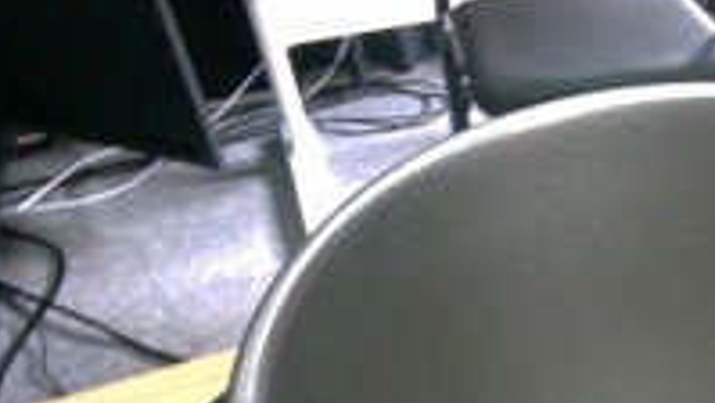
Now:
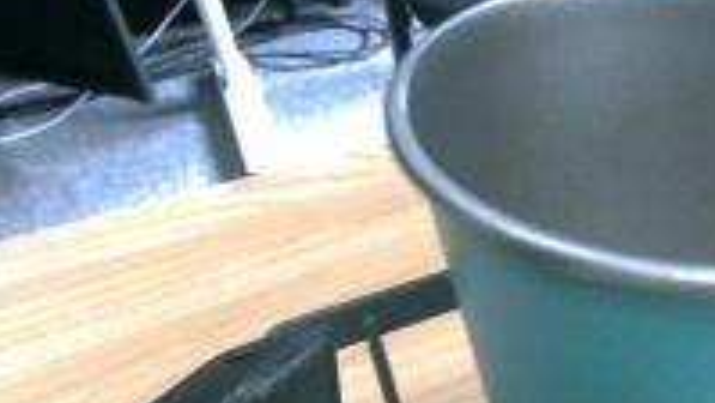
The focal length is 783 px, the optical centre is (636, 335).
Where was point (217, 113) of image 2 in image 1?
[283, 177]
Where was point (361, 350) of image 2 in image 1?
out of view
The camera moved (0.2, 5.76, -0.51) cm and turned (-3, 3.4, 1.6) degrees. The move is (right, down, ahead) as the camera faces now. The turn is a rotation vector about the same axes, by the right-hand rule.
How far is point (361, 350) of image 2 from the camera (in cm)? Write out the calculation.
In image 1: out of view, so can't triangulate
Estimated depth: about 28.9 cm
